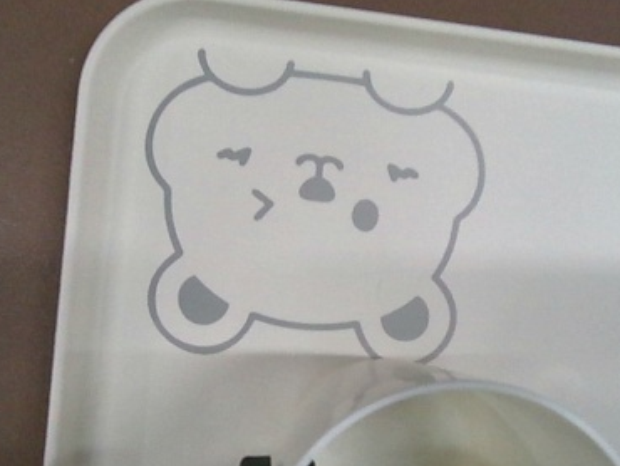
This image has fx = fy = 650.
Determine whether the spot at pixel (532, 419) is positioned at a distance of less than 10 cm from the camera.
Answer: no
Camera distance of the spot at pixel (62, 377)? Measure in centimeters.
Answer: 18.1 cm
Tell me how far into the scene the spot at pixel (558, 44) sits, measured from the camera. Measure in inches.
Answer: 7.9 in
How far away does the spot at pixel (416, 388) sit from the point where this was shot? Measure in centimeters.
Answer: 13.4 cm
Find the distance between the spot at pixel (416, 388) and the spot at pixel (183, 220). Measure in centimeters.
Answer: 9.3 cm
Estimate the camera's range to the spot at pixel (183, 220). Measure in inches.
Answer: 7.7 in
